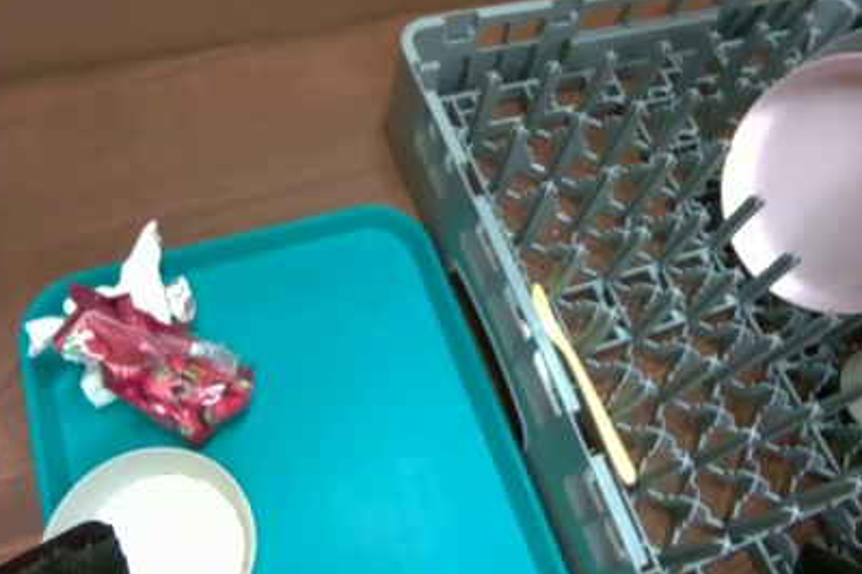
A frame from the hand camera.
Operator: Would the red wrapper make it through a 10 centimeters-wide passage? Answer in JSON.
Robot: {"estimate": true}
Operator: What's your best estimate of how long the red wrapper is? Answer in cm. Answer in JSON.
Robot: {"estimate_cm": 11.6}
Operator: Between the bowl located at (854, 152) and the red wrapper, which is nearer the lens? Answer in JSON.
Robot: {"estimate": "red wrapper"}
